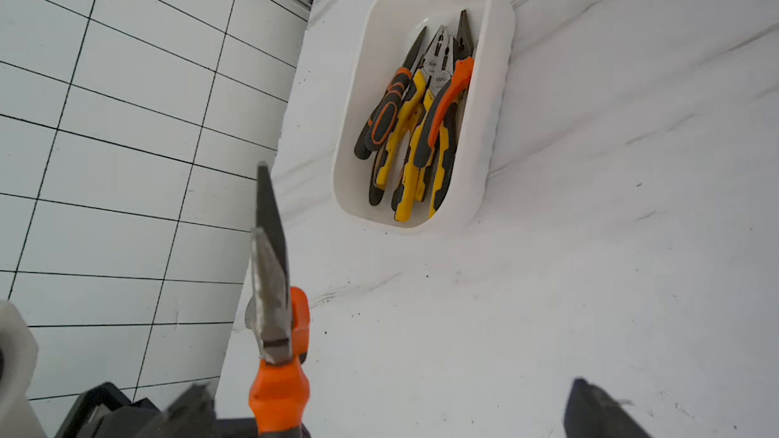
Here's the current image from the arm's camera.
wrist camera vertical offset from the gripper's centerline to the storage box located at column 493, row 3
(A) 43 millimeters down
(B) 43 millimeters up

(B)

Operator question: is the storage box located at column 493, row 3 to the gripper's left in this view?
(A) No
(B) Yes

(A)

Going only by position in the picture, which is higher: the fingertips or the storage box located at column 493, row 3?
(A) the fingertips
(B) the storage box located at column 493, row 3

(B)

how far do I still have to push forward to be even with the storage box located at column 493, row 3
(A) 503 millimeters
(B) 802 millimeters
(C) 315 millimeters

(C)

